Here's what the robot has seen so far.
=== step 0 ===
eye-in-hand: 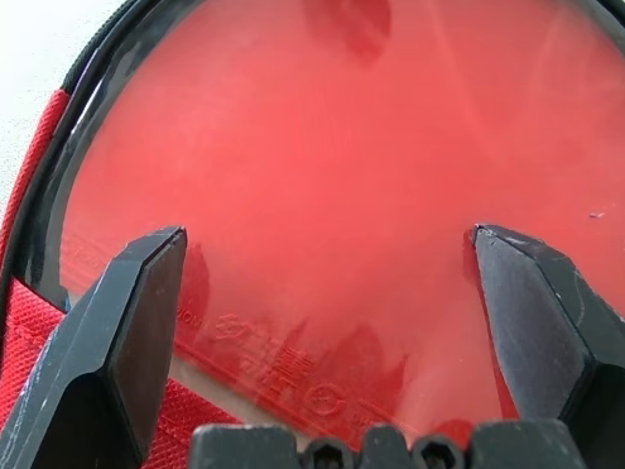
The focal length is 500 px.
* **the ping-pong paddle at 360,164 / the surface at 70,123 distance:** 3.5 in.
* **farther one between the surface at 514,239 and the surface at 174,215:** The surface at 174,215.
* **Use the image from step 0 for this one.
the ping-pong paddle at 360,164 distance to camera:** 5.6 in.
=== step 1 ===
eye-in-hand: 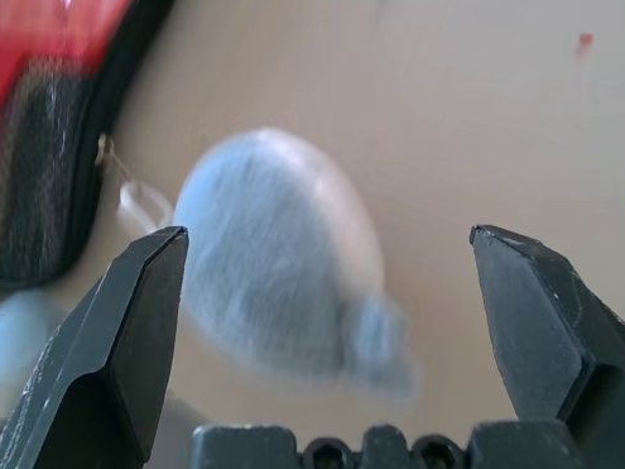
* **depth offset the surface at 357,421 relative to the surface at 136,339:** 4.6 in.
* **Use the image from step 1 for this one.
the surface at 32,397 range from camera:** 2.8 in.
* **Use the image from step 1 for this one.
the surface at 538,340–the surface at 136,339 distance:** 2.9 in.
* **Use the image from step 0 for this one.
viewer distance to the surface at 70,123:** 5.7 in.
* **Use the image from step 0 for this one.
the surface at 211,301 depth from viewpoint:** 5.2 in.
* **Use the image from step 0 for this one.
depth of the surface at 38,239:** 5.4 in.
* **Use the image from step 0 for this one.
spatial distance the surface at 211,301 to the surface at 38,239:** 2.1 in.
